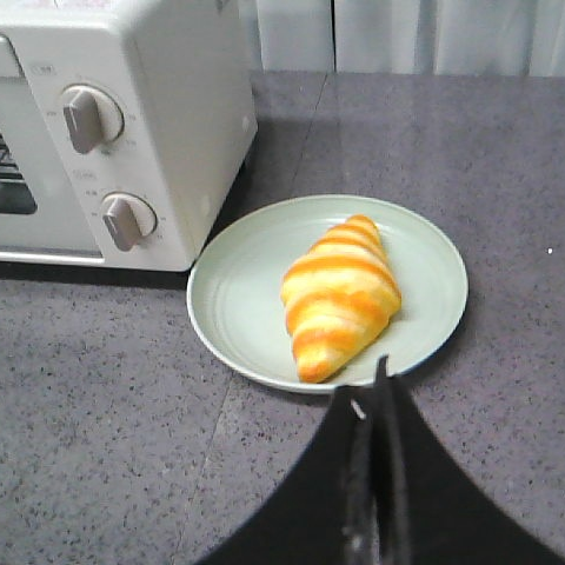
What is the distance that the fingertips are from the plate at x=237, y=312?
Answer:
0.313 meters
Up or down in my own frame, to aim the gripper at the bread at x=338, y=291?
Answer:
Down
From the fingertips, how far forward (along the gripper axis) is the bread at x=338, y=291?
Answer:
0.247 meters
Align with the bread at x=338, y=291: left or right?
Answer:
Left
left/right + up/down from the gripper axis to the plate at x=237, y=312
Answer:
Left by 0.094 meters, then down by 0.104 meters
